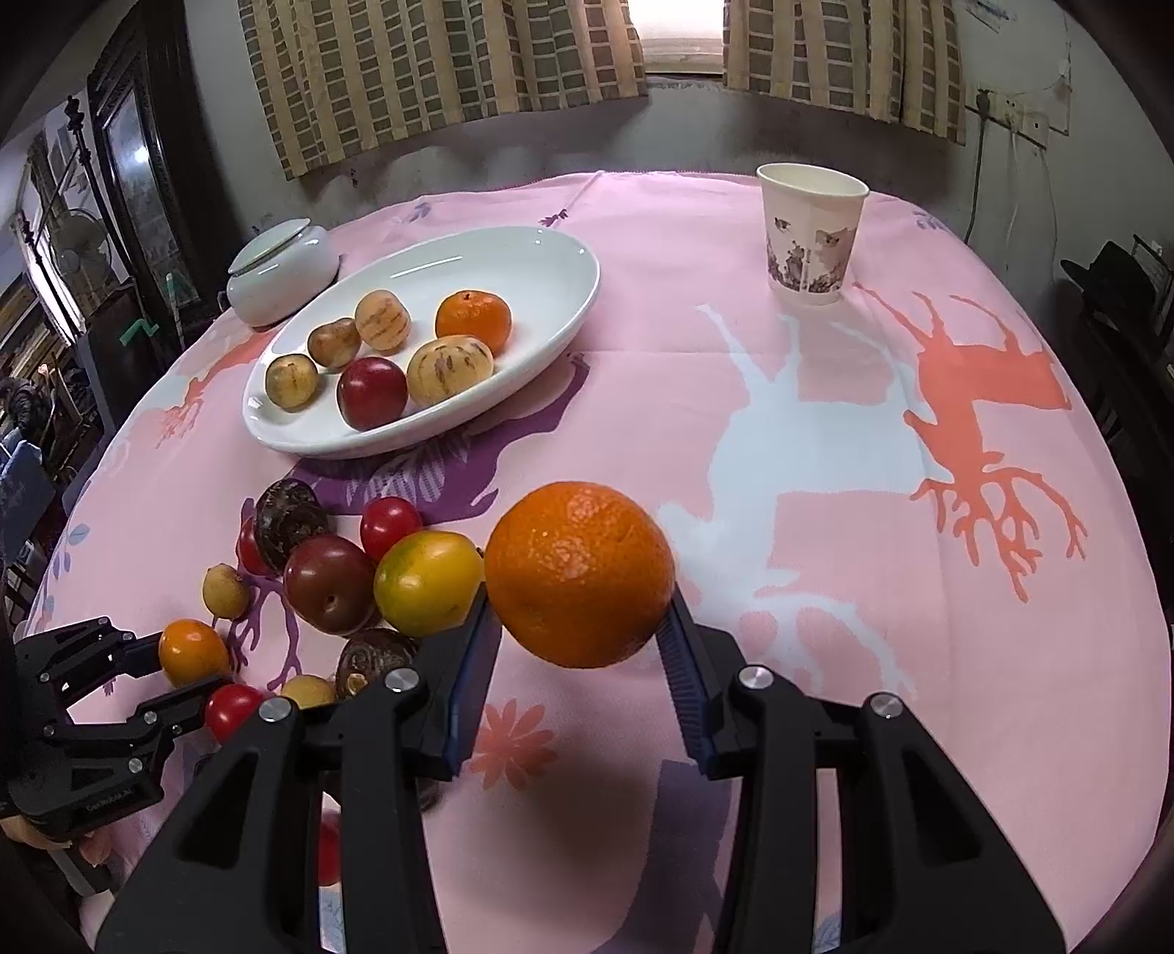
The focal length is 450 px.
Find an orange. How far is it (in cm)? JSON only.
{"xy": [580, 574], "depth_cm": 9.2}
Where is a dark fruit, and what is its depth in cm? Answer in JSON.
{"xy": [328, 581], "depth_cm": 14.5}
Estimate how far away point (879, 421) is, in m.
0.182
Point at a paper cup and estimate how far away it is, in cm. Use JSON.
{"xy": [813, 207], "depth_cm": 19.6}
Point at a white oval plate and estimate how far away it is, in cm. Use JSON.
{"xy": [544, 273], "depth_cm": 29.6}
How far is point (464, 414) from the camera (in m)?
0.200
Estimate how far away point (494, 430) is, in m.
0.221
